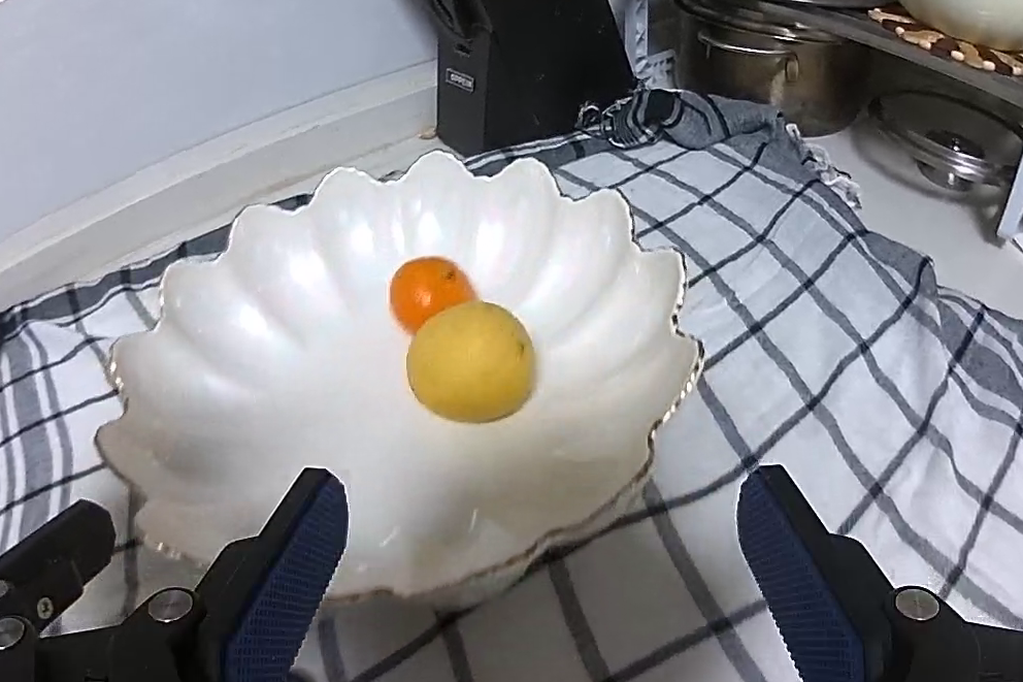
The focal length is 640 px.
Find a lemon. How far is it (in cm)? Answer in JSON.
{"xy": [471, 364], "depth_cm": 28.5}
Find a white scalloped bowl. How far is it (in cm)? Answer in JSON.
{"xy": [271, 368], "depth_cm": 33.9}
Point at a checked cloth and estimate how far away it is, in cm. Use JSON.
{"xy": [1004, 471], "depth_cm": 25.7}
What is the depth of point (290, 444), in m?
0.302
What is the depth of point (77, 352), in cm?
36.8
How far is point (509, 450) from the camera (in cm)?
29.5
